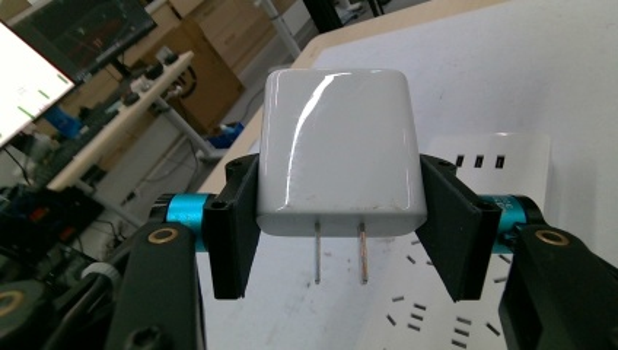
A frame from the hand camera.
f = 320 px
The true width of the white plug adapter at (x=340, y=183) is 0.046 m.
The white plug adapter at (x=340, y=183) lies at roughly 0.089 m from the camera.
